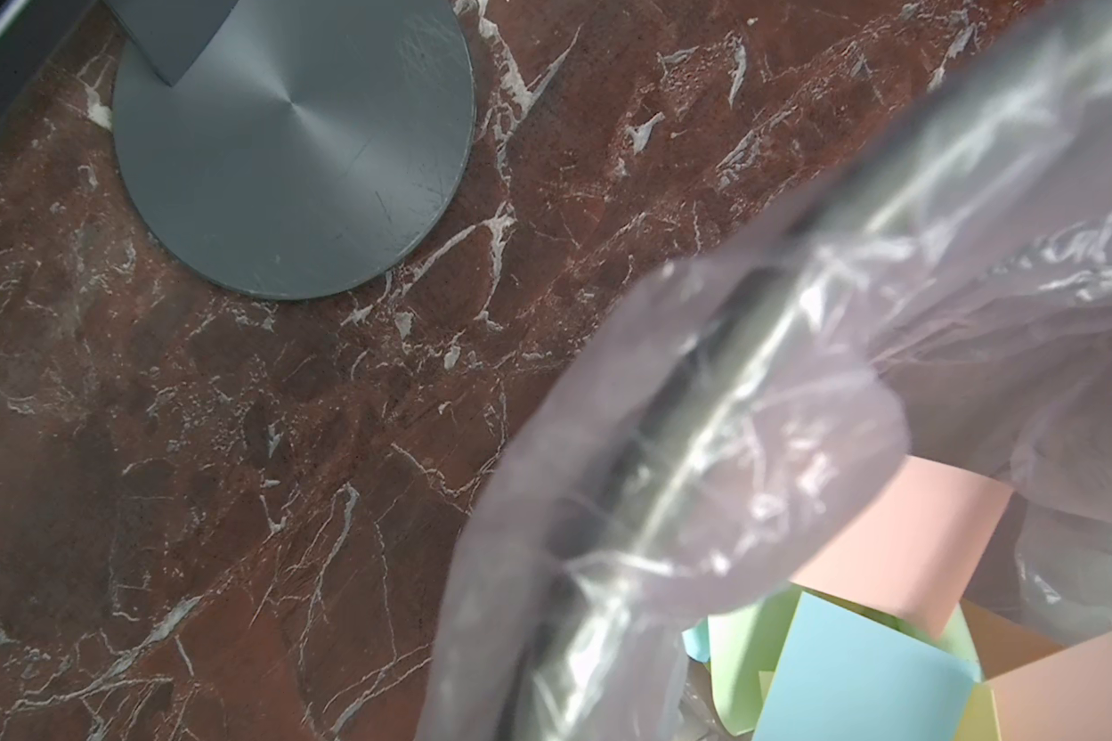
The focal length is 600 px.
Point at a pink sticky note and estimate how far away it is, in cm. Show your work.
Position in the image: (898, 564)
Edge pixels: (867, 606), (937, 463)
Apparent size = √((937 − 867)² + (606 − 463)²) = 159 px
True size ≈ 5.3 cm
Distance from the camera = focal length × true size / apparent size = 600 × 5.3 / 159 = 20.0 cm
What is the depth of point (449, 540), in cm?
32.2
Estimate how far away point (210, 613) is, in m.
0.32
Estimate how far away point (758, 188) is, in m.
0.33
